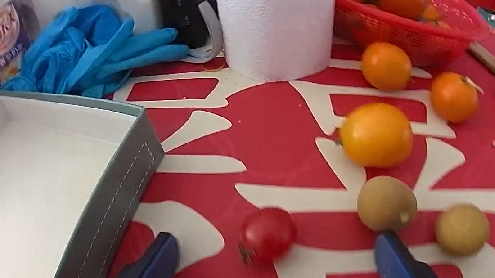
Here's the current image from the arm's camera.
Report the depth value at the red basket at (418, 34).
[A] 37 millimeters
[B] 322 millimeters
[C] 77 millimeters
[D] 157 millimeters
[D] 157 millimeters
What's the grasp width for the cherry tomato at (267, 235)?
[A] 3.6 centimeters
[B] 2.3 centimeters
[B] 2.3 centimeters
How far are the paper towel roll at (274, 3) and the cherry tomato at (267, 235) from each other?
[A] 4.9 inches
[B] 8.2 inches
[A] 4.9 inches
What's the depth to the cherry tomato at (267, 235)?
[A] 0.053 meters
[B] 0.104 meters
[B] 0.104 meters
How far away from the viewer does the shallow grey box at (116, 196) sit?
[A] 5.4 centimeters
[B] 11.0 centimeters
[B] 11.0 centimeters
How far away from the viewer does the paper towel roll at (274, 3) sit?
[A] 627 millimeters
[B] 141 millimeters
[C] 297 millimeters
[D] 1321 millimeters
[B] 141 millimeters
